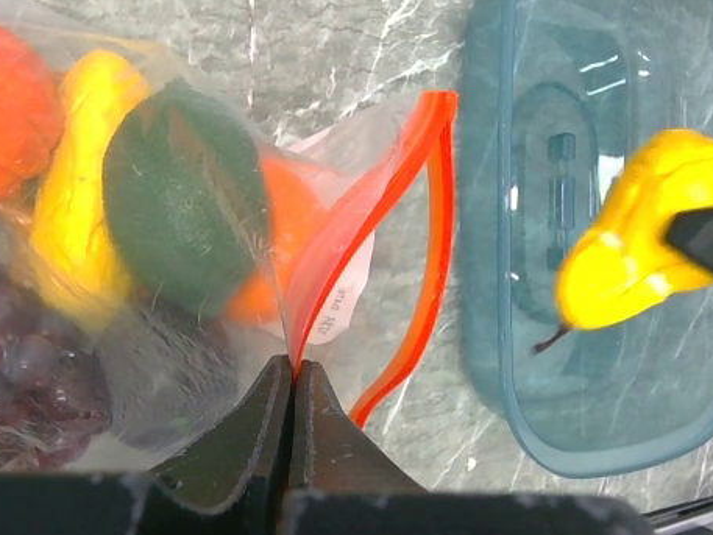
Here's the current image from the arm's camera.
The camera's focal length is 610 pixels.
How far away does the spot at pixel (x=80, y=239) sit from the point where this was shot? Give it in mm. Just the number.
244

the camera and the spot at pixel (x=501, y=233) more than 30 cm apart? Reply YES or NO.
YES

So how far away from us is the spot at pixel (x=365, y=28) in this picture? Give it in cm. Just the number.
39.4

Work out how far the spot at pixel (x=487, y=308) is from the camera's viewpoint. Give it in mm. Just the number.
447

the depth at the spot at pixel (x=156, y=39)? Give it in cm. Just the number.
32.9

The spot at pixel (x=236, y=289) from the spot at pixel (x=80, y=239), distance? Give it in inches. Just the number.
2.6

